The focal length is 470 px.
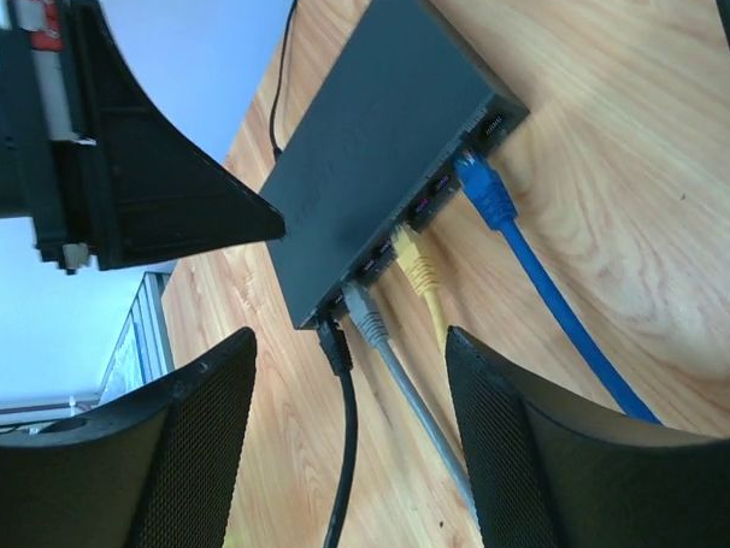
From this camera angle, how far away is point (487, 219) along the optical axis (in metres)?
0.180

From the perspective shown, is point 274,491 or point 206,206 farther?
point 274,491

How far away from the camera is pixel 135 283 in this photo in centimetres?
56.4

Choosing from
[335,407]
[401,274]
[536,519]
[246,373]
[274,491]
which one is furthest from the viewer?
[274,491]

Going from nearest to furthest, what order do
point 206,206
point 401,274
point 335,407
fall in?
point 206,206 → point 401,274 → point 335,407

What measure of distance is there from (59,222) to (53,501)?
13.7cm

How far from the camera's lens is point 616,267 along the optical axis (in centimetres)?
15.8

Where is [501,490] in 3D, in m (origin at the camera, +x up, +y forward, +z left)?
(-0.044, 0.095, -0.028)

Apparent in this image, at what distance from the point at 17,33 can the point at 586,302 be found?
0.209 meters

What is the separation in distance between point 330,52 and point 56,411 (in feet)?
2.151

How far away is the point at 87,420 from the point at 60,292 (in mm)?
540

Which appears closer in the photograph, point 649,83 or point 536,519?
point 536,519

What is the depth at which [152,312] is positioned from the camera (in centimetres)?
53.1

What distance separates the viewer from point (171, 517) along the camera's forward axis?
0.081 metres

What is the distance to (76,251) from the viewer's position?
162 mm

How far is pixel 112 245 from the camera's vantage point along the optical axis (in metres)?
0.182

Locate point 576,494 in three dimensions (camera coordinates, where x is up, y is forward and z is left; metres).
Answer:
(-0.030, 0.063, -0.029)

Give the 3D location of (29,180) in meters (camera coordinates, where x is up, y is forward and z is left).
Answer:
(0.032, 0.155, 0.114)

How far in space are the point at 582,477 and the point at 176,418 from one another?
0.067 m

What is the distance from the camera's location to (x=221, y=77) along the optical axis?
0.394 m

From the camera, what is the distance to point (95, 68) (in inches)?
6.59

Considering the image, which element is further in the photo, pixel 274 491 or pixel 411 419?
pixel 274 491

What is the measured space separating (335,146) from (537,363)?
143 mm
